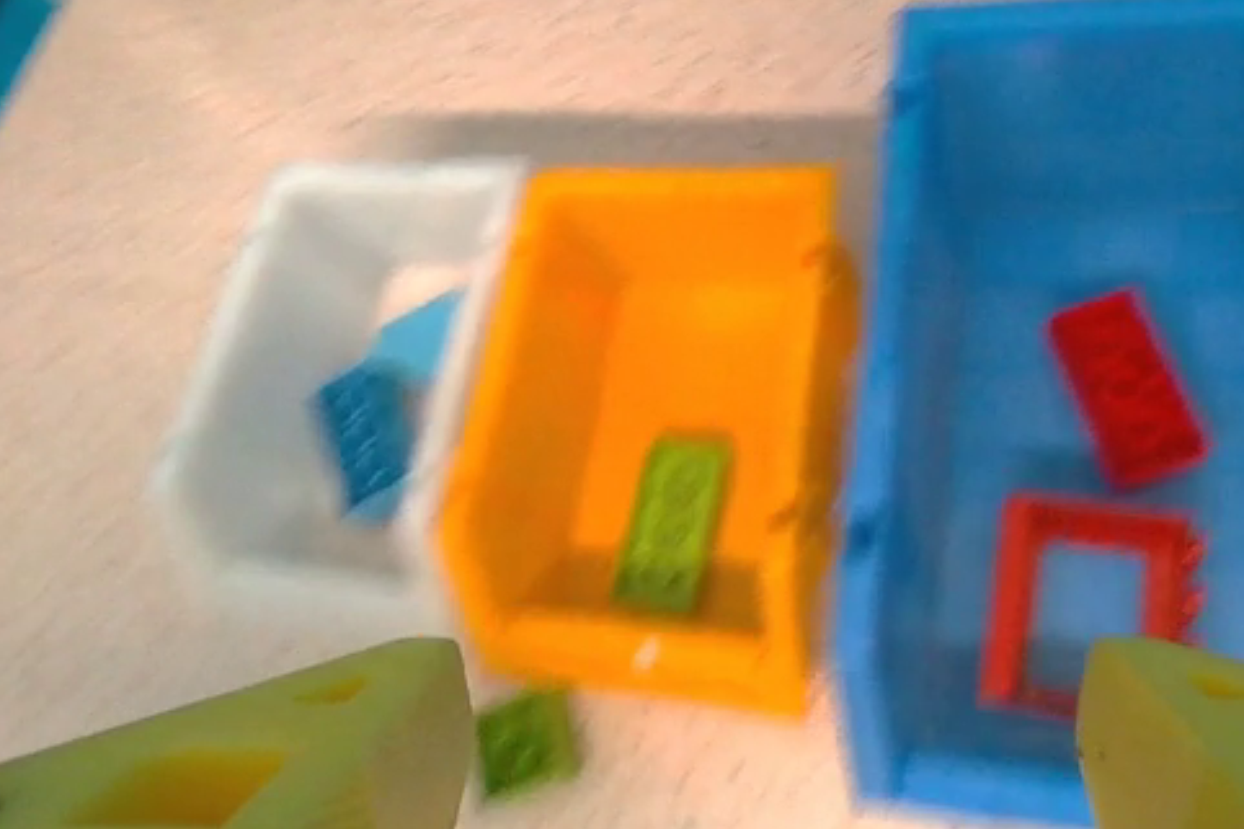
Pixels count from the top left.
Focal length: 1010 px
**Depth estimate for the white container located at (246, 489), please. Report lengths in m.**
approximately 0.408 m

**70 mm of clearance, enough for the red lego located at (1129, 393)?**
yes

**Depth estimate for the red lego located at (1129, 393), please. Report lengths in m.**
approximately 0.346 m

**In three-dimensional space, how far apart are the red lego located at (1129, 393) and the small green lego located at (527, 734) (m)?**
approximately 0.242 m

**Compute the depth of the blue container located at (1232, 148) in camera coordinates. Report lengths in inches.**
approximately 13.6 in

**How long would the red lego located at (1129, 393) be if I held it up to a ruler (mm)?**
approximately 65 mm

